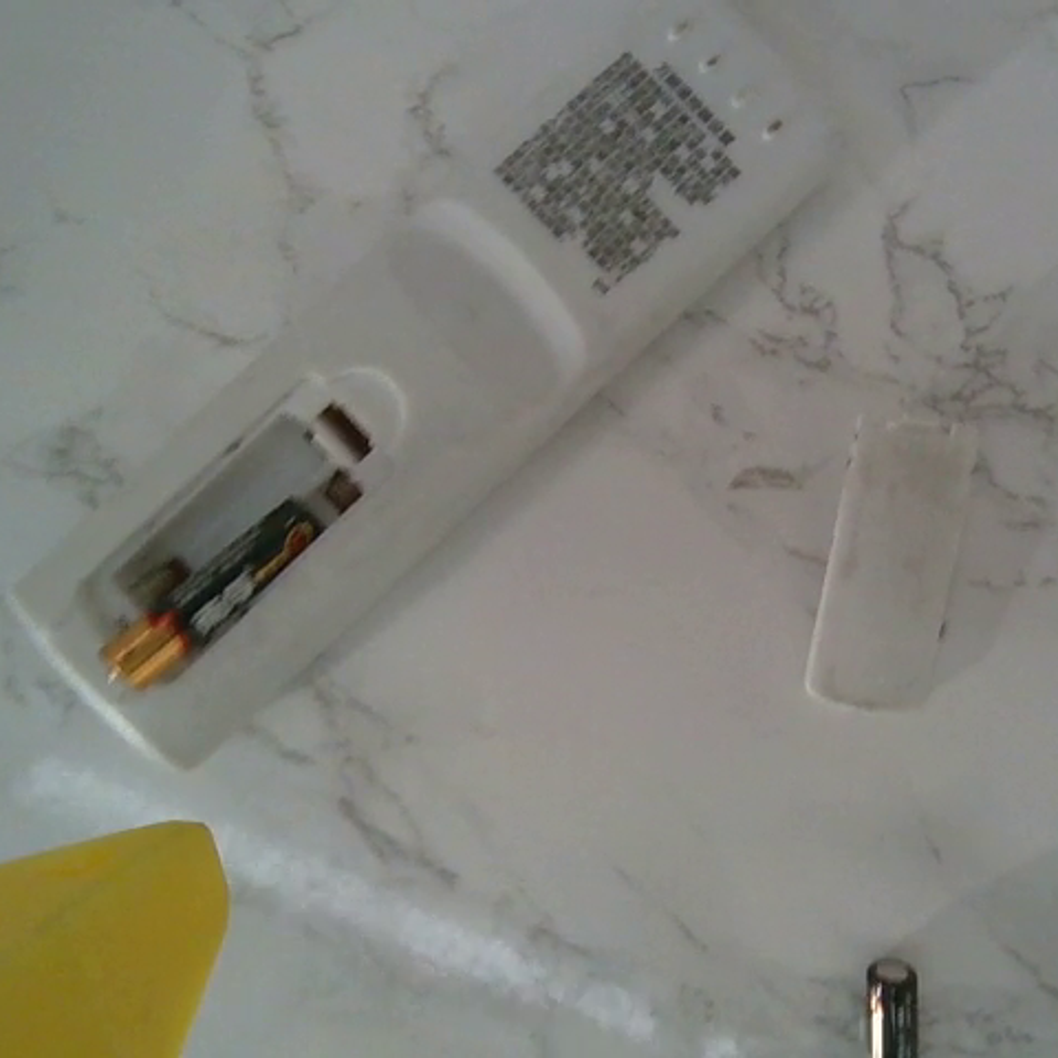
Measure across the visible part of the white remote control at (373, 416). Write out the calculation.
Actual size: about 17.8 cm
Endpoints: (81, 693), (765, 46)
Apparent size = sqrt((765 - 81)^2 + (693 - 46)^2) = 942 px
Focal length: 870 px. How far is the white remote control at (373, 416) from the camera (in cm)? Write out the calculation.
Distance from the camera = focal length * actual size / apparent size = 870 * 17.8 / 942 = 16.4 cm
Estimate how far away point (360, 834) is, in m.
0.181
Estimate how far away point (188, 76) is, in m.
0.180
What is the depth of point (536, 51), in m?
0.180
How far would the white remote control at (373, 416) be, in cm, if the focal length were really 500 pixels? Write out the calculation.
Distance from the camera = focal length * actual size / apparent size = 500 * 17.8 / 942 = 9.4 cm
